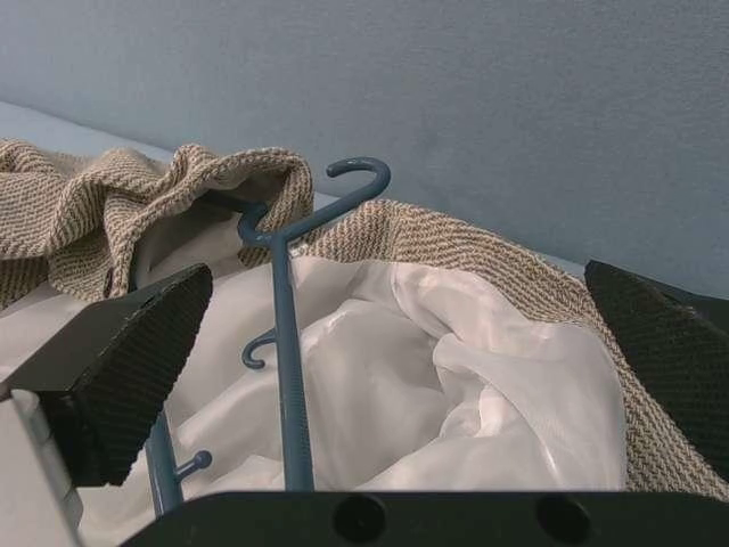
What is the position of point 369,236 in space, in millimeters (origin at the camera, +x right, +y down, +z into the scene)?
(6, -21, 235)

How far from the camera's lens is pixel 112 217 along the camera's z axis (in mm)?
228

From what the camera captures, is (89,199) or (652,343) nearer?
(652,343)

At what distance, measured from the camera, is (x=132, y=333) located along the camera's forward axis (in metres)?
0.077

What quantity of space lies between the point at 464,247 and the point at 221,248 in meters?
0.147

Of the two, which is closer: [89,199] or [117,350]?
[117,350]

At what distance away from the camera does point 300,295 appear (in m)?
0.218

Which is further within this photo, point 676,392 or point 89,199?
point 89,199

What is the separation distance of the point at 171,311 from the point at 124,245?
14.9 centimetres

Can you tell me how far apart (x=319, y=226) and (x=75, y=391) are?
0.635 ft

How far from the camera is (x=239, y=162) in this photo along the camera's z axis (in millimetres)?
243

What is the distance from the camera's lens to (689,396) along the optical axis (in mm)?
79

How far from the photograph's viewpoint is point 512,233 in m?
0.313

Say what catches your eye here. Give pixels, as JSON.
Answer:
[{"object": "hanger", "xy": [291, 342]}, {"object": "coat", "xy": [456, 388]}]

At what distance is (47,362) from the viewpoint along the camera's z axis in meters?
0.069

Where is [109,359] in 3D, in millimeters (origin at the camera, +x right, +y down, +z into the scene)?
(-39, 13, 70)

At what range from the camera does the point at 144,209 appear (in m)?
0.231
